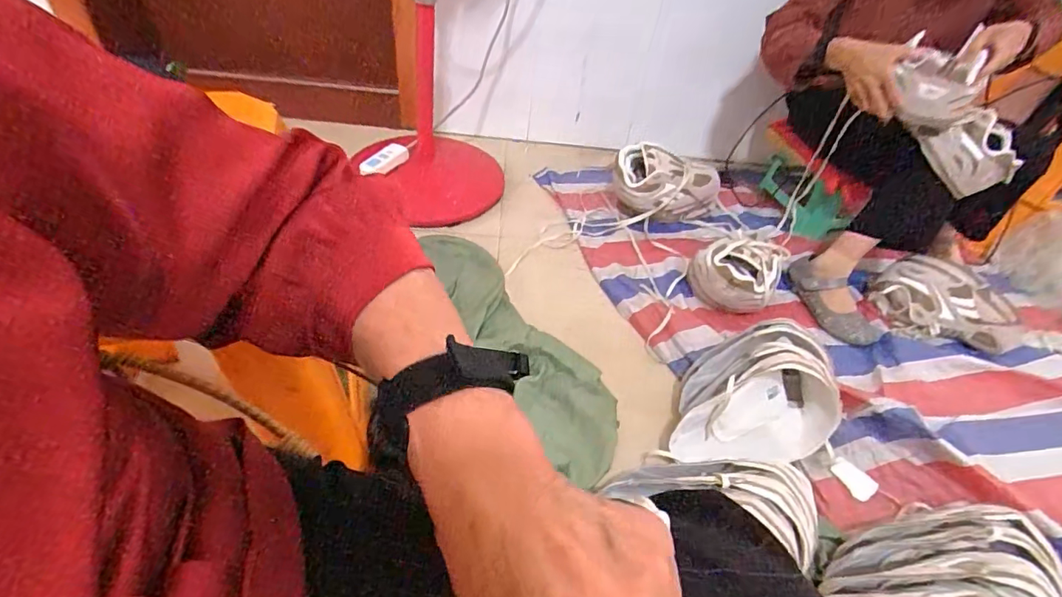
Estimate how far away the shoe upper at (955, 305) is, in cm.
104.3
